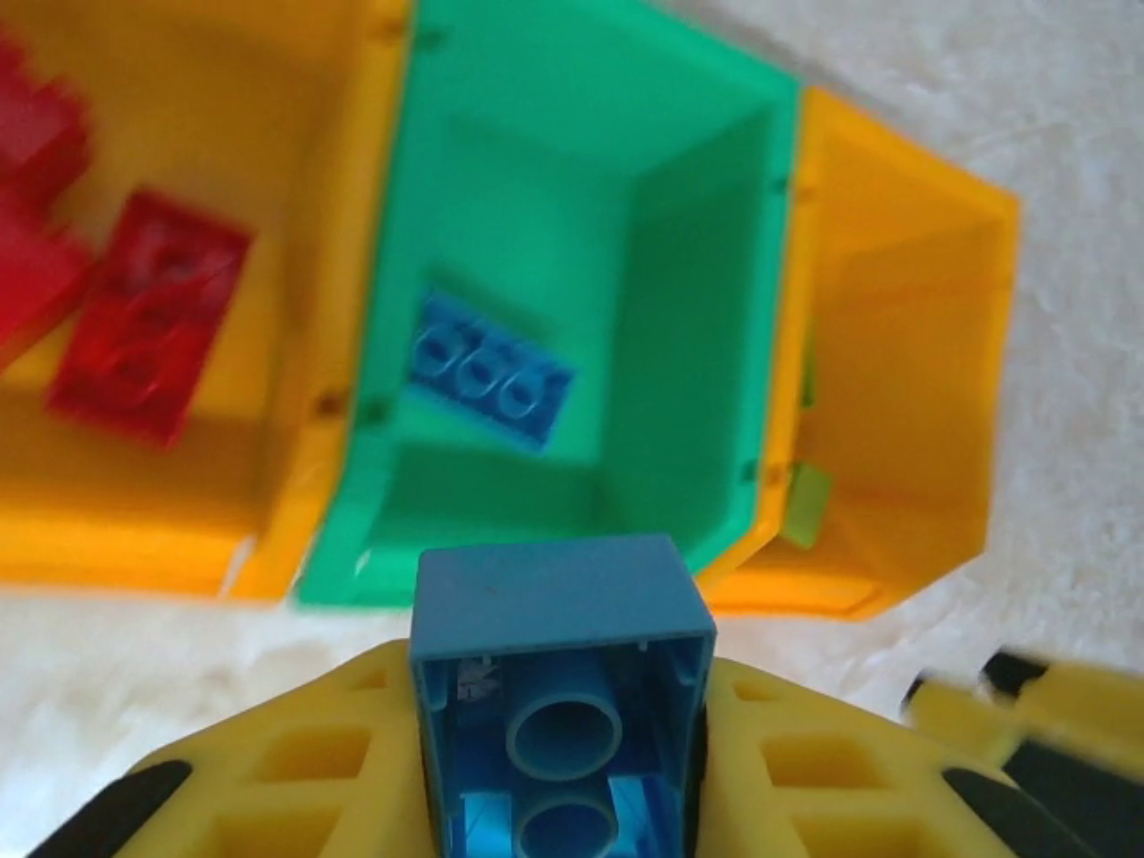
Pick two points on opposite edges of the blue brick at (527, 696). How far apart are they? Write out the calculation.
Real size ≈ 3.1 cm
Opposite edges: (417, 696), (705, 696)
Apparent size = 705 - 417 = 288 px
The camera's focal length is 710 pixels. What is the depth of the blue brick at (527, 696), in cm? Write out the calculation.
Depth = focal length * real size / apparent size = 710 * 3.1 / 288 = 7.6 cm
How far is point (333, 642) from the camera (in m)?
0.23
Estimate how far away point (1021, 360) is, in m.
0.41
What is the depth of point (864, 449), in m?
0.31
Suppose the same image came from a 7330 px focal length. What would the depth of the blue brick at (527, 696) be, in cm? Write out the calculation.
Depth = focal length * real size / apparent size = 7330 * 3.1 / 288 = 78.9 cm
